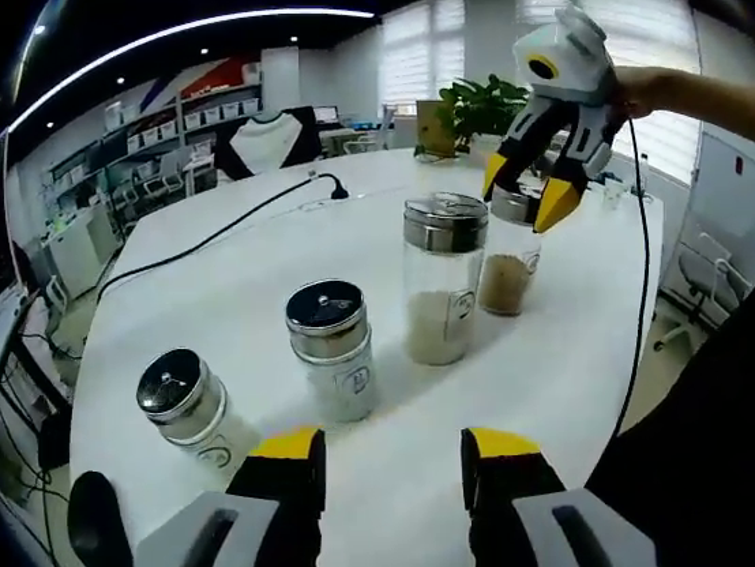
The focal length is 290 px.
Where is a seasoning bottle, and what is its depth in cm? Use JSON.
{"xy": [446, 225], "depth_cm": 15.7}
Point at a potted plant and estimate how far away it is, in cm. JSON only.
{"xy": [479, 113], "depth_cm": 78.9}
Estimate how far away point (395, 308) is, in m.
0.28
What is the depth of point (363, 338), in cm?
15.1
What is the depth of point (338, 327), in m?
0.13
